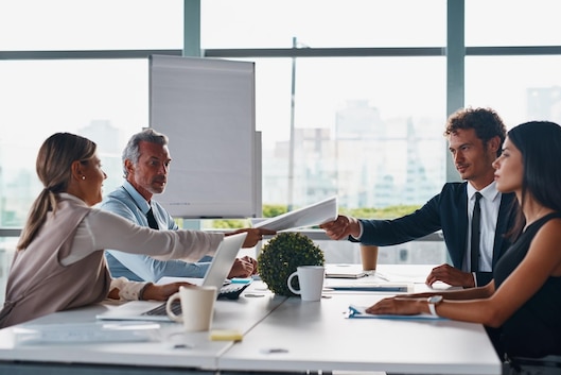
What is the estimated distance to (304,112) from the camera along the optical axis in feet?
20.1

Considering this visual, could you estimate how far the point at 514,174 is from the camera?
8.17 feet

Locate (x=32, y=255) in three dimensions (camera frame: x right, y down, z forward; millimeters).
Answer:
(-780, 213, 2438)

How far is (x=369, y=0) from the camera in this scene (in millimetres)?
6006

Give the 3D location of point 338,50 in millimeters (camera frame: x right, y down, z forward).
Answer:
(452, -1061, 5928)

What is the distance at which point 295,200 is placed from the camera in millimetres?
6161

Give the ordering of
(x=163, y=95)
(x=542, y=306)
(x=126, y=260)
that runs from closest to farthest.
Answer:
1. (x=542, y=306)
2. (x=126, y=260)
3. (x=163, y=95)

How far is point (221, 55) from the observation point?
6.00 meters

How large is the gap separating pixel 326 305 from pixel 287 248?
0.25m

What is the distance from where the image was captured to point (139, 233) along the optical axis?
2.44 m

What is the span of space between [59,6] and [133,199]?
338 cm

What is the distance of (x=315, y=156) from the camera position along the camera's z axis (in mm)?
6152

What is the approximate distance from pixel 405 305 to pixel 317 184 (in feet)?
12.8

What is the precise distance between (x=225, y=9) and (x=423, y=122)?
181cm

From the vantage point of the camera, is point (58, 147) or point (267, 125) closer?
point (58, 147)

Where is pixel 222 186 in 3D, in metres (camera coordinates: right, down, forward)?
(-0.41, -0.01, 5.37)

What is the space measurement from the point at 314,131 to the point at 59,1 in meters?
2.36

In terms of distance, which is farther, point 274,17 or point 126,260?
point 274,17

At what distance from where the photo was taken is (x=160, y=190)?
366 centimetres

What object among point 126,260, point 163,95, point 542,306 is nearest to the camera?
point 542,306

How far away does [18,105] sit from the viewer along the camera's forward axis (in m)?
6.48

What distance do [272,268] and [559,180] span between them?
3.31 ft

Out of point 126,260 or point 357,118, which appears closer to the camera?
point 126,260
